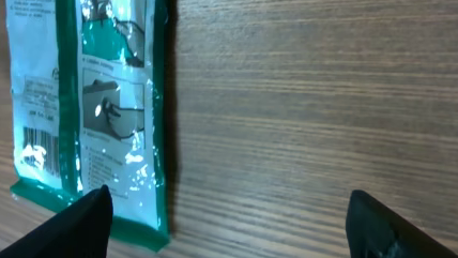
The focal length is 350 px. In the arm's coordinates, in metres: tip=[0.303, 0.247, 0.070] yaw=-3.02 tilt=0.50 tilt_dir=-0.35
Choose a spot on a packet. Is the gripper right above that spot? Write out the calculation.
Packet: pixel (88, 58)
Spot straight below the gripper: (304, 121)
Gap right in the image: about -0.127 m
Gap up in the image: about 0.024 m
Image right, in the arm's axes = (cos(yaw), sin(yaw)) = (cos(-3.02), sin(-3.02)) = (-0.993, -0.121)
Image up, in the arm's axes = (-sin(yaw), cos(yaw)) = (0.121, -0.993)
Move = gap right * image right + gap up * image up = -0.127 * (-0.993, -0.121) + 0.024 * (0.121, -0.993) = (0.129, -0.008) m
Target = tip + move = (0.303, 0.247) + (0.129, -0.008) = (0.432, 0.239) m
Distance to move = sqrt(0.129^2 + (-0.008)^2) = 0.129 m
Lined up (within 0.02 m)? 0.129 >= 0.02, so no
